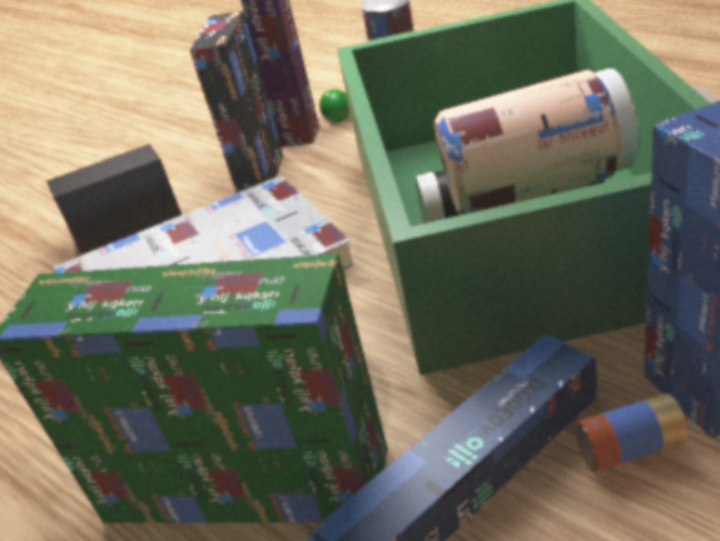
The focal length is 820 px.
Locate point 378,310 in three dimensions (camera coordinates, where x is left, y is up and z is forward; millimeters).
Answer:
(-16, -34, 685)

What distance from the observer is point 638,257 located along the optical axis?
22.59 inches

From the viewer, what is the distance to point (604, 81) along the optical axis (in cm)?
64.2

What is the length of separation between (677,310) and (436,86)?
45.5cm

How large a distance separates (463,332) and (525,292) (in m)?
0.053

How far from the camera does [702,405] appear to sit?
50.3cm

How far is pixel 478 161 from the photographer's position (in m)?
0.630

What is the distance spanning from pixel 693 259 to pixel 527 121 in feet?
0.687

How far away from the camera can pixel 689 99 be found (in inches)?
24.73

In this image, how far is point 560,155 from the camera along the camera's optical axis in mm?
631

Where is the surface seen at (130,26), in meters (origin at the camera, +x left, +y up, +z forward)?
(0.392, 0.418, 1.483)

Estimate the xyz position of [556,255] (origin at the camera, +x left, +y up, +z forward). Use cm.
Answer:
(-13.7, 1.0, 56.5)

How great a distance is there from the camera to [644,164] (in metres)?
0.741

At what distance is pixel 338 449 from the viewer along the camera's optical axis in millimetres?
469

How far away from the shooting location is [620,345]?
0.594 m
